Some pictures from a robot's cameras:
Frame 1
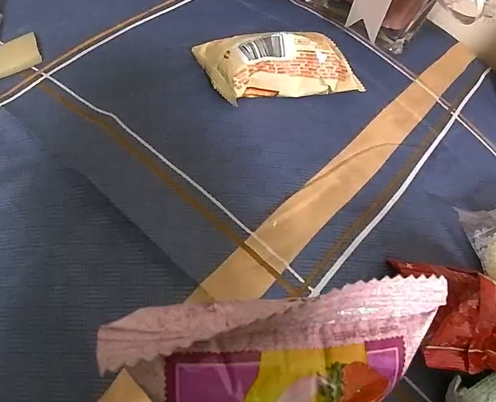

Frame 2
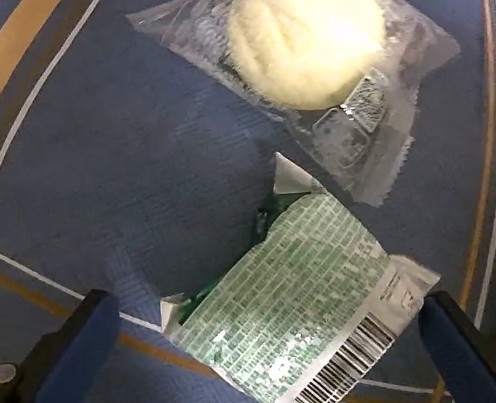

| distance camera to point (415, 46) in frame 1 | 35.2 cm |
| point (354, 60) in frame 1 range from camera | 31.0 cm |
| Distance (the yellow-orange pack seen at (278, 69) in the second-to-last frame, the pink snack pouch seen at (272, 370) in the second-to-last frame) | 21.7 cm |
